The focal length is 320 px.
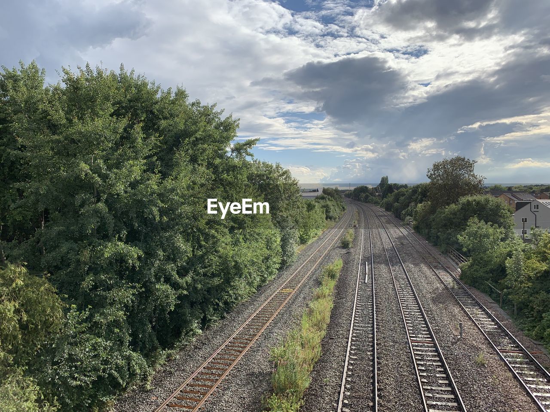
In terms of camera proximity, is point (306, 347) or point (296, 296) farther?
point (296, 296)

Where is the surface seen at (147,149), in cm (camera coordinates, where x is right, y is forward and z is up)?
(-565, 1425, 252)

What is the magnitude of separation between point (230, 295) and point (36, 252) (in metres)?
10.2

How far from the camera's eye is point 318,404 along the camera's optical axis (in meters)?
10.8

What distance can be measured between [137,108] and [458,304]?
2167cm

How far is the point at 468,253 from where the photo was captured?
30.5 m

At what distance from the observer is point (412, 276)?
83.0 ft

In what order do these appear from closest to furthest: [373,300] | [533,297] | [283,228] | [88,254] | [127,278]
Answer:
[88,254] < [127,278] < [533,297] < [373,300] < [283,228]

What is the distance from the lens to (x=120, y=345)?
12305mm

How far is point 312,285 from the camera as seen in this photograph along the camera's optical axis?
24.0 m

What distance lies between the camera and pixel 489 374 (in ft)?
39.7

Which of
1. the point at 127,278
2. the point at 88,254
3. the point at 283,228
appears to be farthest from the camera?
the point at 283,228

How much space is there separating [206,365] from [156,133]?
11.6 meters

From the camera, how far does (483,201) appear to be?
34.6 m

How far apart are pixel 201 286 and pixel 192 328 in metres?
2.17

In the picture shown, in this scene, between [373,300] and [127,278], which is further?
[373,300]

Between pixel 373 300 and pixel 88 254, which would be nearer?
pixel 88 254

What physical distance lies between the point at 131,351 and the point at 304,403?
6.70 meters

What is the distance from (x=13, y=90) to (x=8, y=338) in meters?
10.1

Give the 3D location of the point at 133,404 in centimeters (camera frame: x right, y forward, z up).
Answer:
(-495, 1127, -697)

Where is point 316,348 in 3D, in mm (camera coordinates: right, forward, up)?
(1822, 14273, -6343)

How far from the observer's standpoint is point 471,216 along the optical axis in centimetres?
3466

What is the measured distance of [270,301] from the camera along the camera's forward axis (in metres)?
21.0
